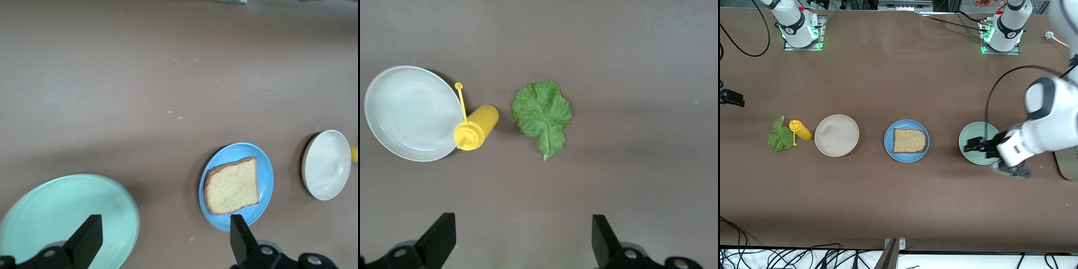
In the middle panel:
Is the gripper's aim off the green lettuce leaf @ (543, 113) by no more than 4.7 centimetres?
No
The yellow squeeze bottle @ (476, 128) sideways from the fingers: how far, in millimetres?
Probably 86 millimetres to the left.
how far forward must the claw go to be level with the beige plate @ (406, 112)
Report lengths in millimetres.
Approximately 333 millimetres.
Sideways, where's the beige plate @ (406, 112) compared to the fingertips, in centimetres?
Looks like 27 centimetres to the left.
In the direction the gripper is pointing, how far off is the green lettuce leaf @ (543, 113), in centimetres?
Around 32 centimetres forward.
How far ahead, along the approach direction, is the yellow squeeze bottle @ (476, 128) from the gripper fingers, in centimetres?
20 centimetres more.
